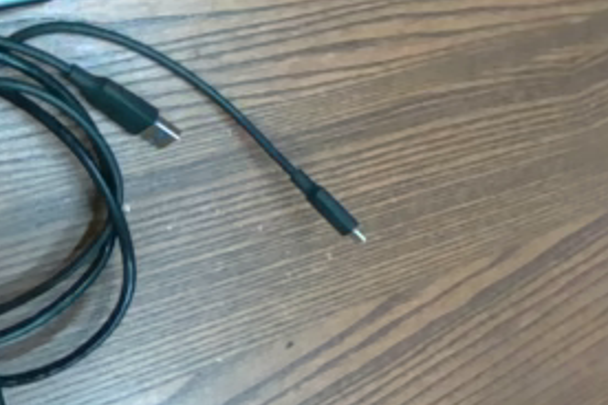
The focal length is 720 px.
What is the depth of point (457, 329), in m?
0.373
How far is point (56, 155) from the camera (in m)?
0.276
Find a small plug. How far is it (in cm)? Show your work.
Location: (109, 95)
Endpoints: (64, 68), (172, 140)
Size in pixels = sqrt((172 - 64)^2 + (140 - 68)^2) = 130 px
Physical size ≈ 5.0 cm
Distance = focal length * physical size / size in pixels = 720 * 5.0 / 130 = 27.7 cm
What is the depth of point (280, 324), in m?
0.328
